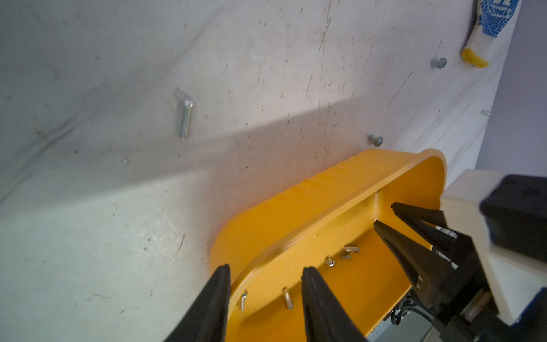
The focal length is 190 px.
the point at [50, 28] distance from viewpoint - 87 mm
point-to-point distance the point at [50, 28]–the point at [130, 323] - 174 mm
range to the point at [63, 311] - 117 mm
camera depth of the point at [355, 46] - 176 mm
est. distance the point at [224, 191] to the point at [63, 311] - 117 mm
estimated depth of the point at [224, 191] - 149 mm
